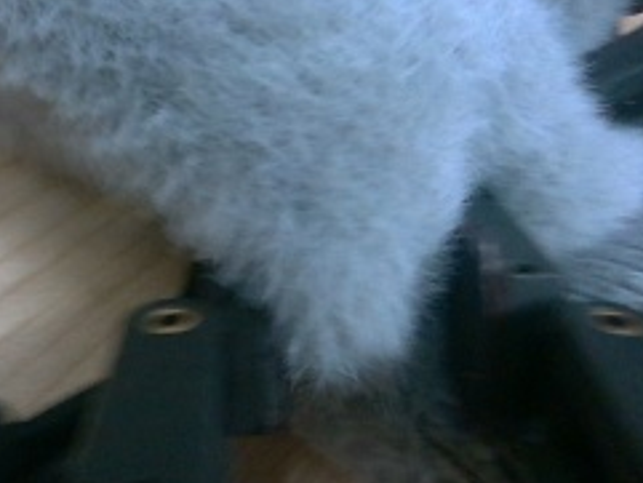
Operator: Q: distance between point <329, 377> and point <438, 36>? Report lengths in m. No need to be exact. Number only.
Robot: 0.05
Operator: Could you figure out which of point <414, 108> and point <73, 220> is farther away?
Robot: point <73, 220>
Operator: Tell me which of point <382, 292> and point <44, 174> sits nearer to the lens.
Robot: point <382, 292>
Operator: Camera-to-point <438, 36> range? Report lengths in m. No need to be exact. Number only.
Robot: 0.08
